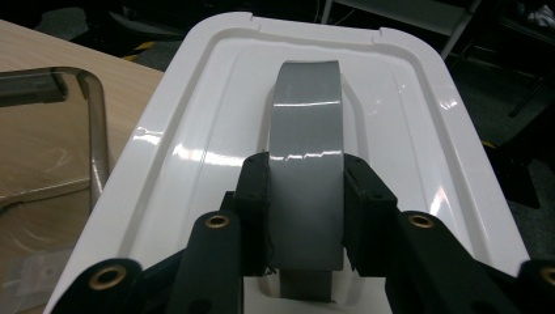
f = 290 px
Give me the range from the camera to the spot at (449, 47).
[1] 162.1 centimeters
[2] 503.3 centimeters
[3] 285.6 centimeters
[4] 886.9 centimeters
1
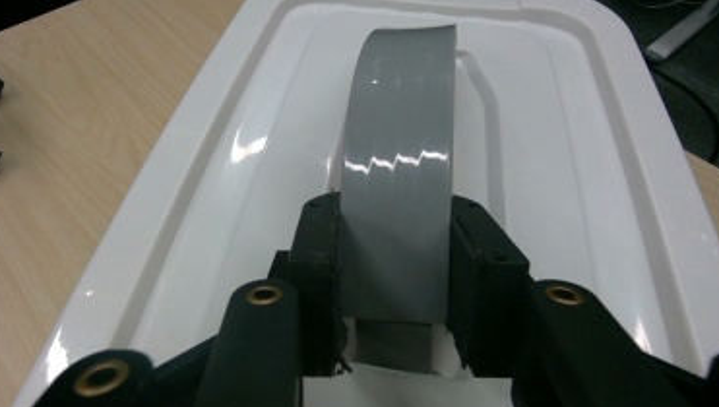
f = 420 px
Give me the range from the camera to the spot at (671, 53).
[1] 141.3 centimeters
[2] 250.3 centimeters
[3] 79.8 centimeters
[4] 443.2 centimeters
1
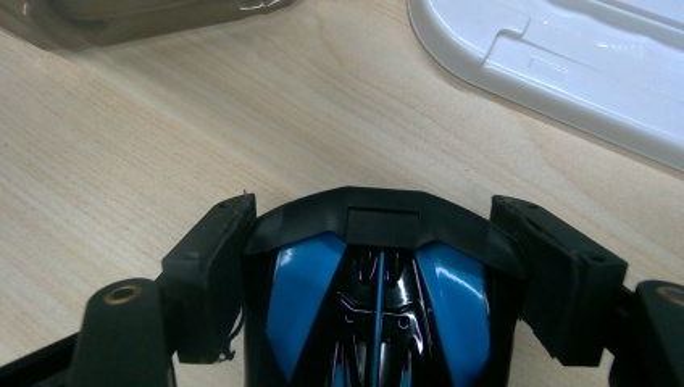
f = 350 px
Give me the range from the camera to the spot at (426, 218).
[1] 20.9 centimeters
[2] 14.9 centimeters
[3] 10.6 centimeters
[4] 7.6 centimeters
4
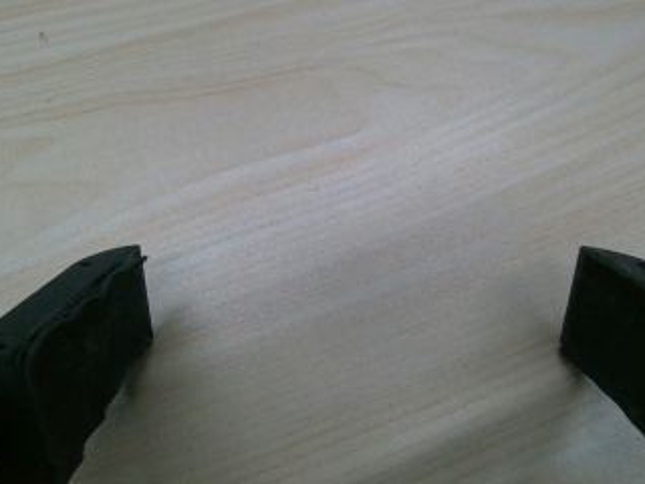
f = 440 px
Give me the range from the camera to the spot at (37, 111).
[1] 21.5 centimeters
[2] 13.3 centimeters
2
